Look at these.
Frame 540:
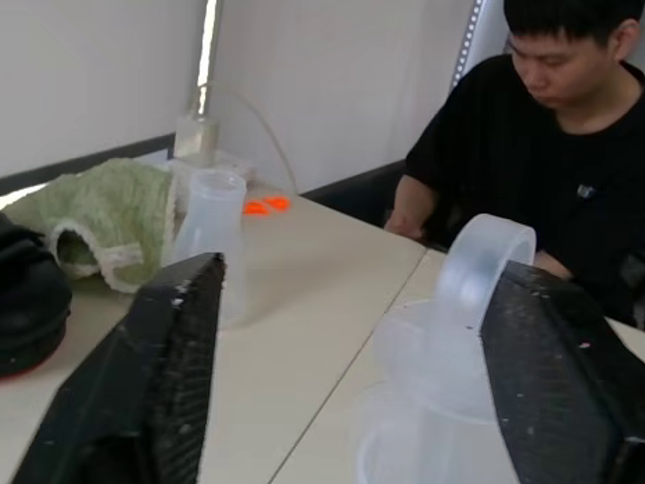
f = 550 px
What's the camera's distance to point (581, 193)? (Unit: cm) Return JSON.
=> {"estimate_cm": 93.7}
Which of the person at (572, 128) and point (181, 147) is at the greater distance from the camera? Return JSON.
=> {"estimate": "person at (572, 128)"}
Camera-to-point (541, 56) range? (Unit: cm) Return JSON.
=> {"estimate_cm": 81.8}
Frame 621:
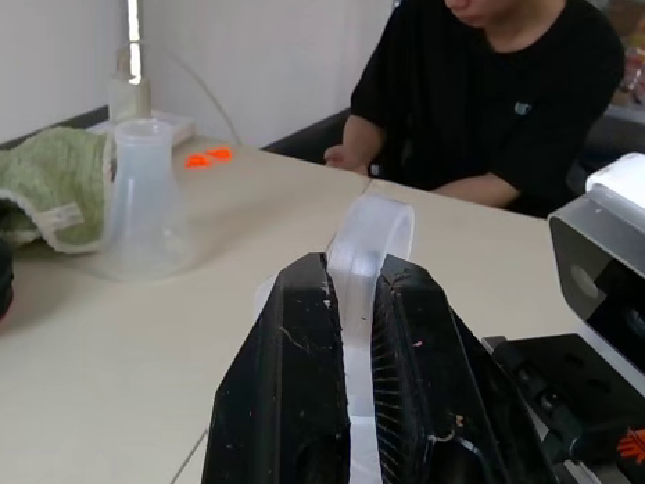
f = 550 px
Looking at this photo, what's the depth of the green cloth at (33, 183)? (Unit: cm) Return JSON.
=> {"estimate_cm": 49.1}
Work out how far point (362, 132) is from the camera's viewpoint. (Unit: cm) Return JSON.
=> {"estimate_cm": 109.9}
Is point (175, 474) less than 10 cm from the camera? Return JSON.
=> {"estimate": false}
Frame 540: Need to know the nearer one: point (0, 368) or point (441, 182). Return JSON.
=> {"estimate": "point (0, 368)"}
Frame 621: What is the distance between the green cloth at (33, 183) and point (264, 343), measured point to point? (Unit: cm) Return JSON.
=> {"estimate_cm": 49.9}
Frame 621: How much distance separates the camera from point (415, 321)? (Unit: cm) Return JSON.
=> {"estimate_cm": 7.3}
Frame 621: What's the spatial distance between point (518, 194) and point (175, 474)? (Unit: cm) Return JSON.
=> {"estimate_cm": 82.2}
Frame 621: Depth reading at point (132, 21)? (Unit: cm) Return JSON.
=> {"estimate_cm": 102.1}
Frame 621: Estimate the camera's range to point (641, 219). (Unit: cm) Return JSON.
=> {"estimate_cm": 13.4}
